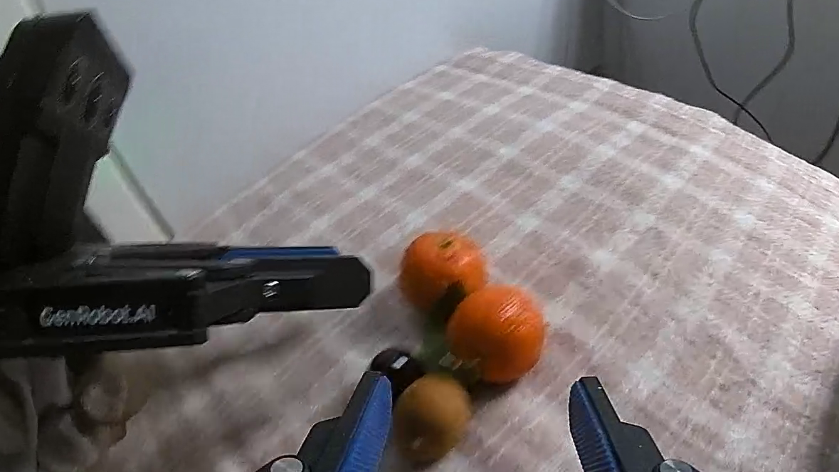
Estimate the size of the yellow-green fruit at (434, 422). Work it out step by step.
True span ~ 2.6 cm
Edges: (404, 391), (456, 444)
Span in pixels = sqrt((456 - 404)**2 + (444 - 391)**2) = 74 px
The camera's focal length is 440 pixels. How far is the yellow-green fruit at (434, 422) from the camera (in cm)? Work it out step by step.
Depth = focal length * true span / span in pixels = 440 * 2.6 / 74 = 15.5 cm
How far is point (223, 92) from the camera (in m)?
0.28
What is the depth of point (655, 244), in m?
0.21
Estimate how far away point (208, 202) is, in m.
0.32
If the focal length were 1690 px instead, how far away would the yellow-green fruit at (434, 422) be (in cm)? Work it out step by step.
Depth = focal length * true span / span in pixels = 1690 * 2.6 / 74 = 59.4 cm
